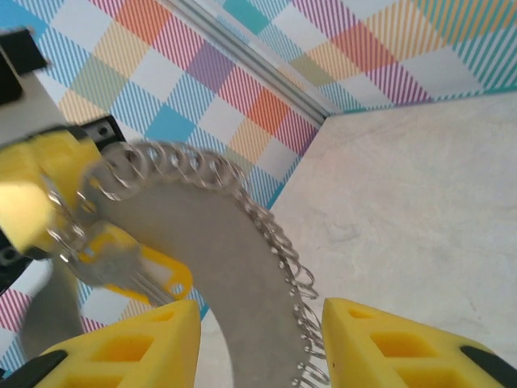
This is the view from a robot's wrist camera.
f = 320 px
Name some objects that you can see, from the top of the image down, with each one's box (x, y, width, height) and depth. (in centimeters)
checkered cloth: [0, 0, 317, 374]; 69.3 cm
checkered cloth: [196, 0, 321, 112]; 54.4 cm

